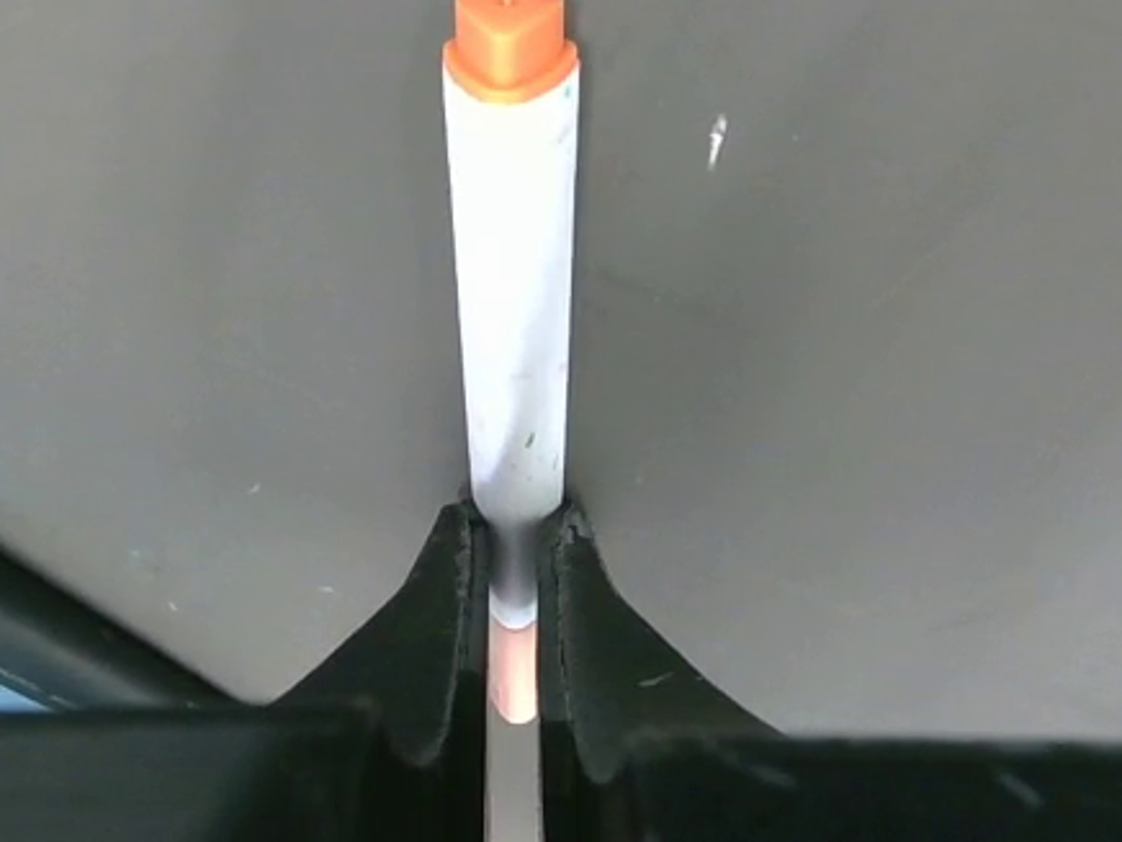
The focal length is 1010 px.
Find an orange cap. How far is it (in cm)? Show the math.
Pixel: (508, 55)
Opposite edges: (446, 45), (572, 45)
Span in the image = 572 − 446 = 126 px
Physical span ≈ 1.2 cm
Distance from the camera = focal length × physical span ÷ span in the image = 1010 × 1.2 ÷ 126 = 9.6 cm
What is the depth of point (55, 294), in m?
0.14
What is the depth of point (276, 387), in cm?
14.0
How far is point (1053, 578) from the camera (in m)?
0.14
